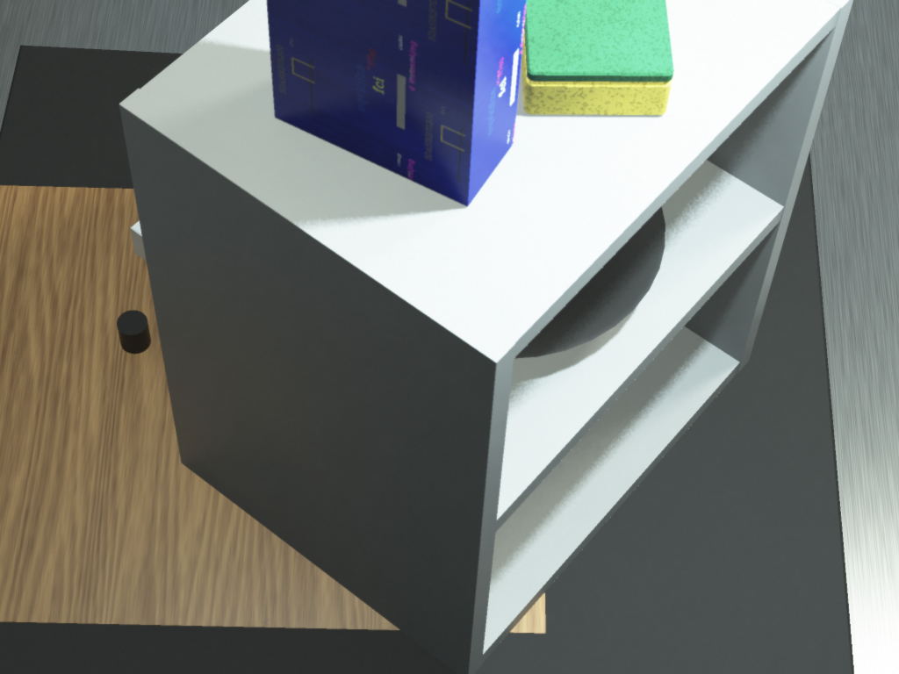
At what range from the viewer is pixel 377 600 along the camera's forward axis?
1.034m

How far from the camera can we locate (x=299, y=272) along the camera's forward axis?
83.0 cm

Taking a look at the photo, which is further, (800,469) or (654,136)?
(800,469)

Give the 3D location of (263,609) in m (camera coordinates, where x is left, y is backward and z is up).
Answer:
(0.103, -1.046, -0.152)

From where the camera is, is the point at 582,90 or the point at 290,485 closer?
the point at 582,90

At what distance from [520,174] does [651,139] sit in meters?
0.063

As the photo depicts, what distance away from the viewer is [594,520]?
3.510 ft

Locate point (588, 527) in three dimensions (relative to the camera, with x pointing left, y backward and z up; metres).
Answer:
(-0.079, -1.067, -0.108)

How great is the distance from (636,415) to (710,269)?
15.2 centimetres

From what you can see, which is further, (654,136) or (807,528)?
(807,528)

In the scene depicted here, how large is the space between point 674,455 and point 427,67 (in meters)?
0.424

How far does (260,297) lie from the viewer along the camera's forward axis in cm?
87.4

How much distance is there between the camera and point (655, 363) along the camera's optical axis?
3.714 ft

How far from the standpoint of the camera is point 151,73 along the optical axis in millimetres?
1268

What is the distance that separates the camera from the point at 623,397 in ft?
3.667

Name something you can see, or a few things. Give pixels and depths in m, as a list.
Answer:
- cap [133,332]: 1.124 m

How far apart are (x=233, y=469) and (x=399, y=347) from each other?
0.264 meters

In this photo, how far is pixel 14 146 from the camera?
48.37 inches
